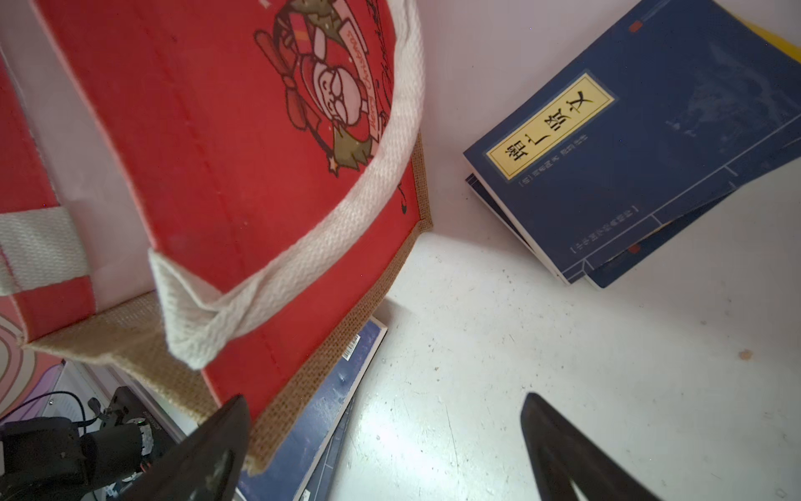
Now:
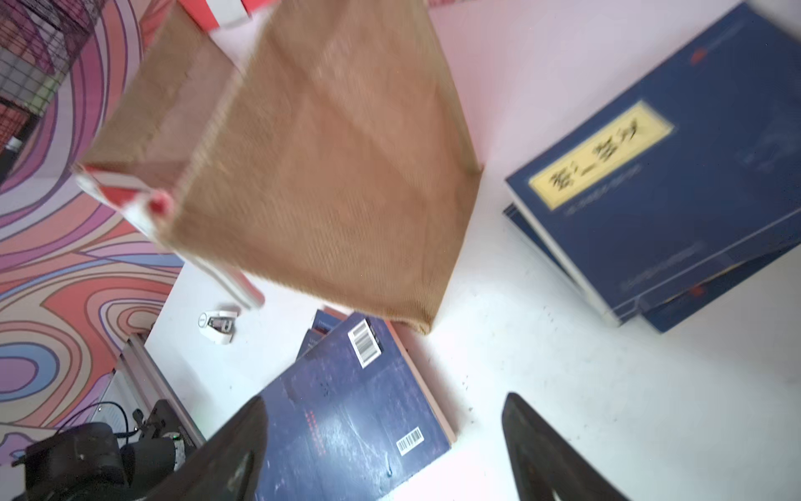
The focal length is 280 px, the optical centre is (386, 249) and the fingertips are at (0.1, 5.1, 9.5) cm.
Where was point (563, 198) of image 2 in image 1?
[518, 168]
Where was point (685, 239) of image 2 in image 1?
[624, 202]
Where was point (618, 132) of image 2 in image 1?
[566, 103]
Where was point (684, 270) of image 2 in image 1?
[623, 231]
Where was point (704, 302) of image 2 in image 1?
[639, 258]
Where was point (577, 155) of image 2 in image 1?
[530, 126]
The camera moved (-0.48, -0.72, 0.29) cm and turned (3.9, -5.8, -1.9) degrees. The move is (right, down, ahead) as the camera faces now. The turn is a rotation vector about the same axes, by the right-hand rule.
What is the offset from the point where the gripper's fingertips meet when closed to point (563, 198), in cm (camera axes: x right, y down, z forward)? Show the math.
In image 1: (518, 168)
Lens distortion: small, but non-square pixels can throw off triangulation
Estimated depth ≈ 22.6 cm
Right of the camera ≈ 14.3 cm
Down from the camera ≈ -3.8 cm
From the fingertips = (right, down, depth) - fingertips = (14.3, -3.8, 22.6) - (0.1, 5.1, 9.5) = (14.2, -8.9, 13.1) cm
Is that point where the fingertips would close? no
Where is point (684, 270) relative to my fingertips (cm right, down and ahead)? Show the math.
In image 1: (623, 231)
Lens distortion: small, but non-square pixels can throw off triangulation
Estimated depth ≈ 18.2 cm
Right of the camera ≈ 19.4 cm
Down from the camera ≈ 1.2 cm
From the fingertips = (right, down, depth) - fingertips = (19.4, 1.2, 18.2) - (0.1, 5.1, 9.5) = (19.3, -3.9, 8.7) cm
Is that point where the fingertips would close? no
